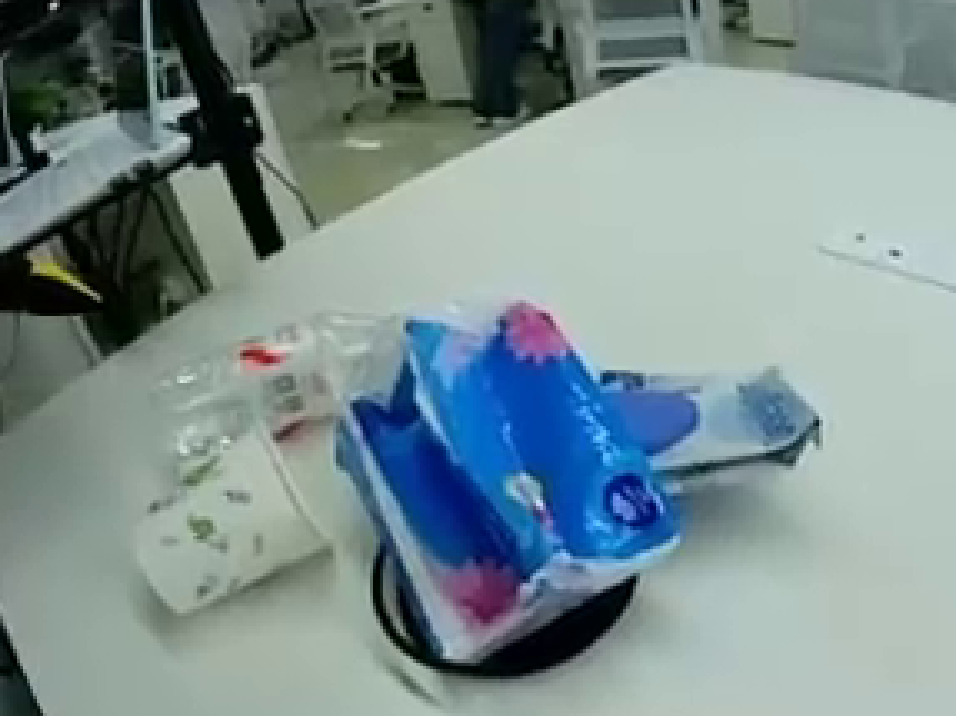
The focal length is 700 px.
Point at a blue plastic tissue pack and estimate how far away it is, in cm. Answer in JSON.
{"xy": [514, 501], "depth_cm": 26.3}
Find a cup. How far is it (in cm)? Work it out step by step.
Location: (234, 524)
Endpoints: (188, 469), (249, 583)
Size in pixels = sqrt((249 - 188)^2 + (583 - 469)^2) = 129 px
Actual size: about 6.0 cm
Depth = focal length * actual size / size in pixels = 700 * 6.0 / 129 = 32.6 cm
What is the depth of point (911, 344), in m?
0.354
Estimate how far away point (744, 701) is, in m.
0.232
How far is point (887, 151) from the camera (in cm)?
59.0
